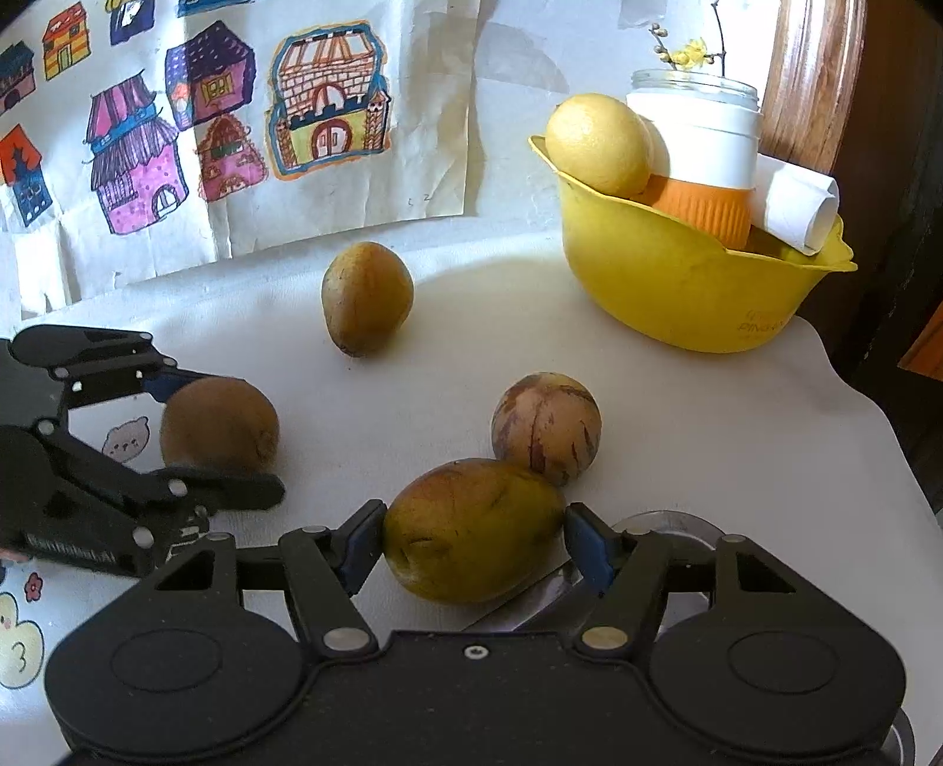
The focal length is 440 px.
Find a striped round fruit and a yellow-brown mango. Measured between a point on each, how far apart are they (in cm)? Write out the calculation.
Striped round fruit: pixel (547, 428), depth ~ 16.7 cm
Yellow-brown mango: pixel (475, 528), depth ~ 12.8 cm
Difference in the image plane ~ 3.9 cm
Depth difference = 16.7 - 12.8 = 3.9 cm
Total distance = sqrt(difference in the image plane**2 + depth difference**2) = sqrt(3.9**2 + 3.9**2) = 5.5 cm
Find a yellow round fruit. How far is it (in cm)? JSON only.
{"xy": [599, 145], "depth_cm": 17.6}
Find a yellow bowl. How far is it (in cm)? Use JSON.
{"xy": [678, 295], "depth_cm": 20.4}
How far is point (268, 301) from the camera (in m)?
0.280
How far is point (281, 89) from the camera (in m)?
0.201
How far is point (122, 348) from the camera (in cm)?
16.5
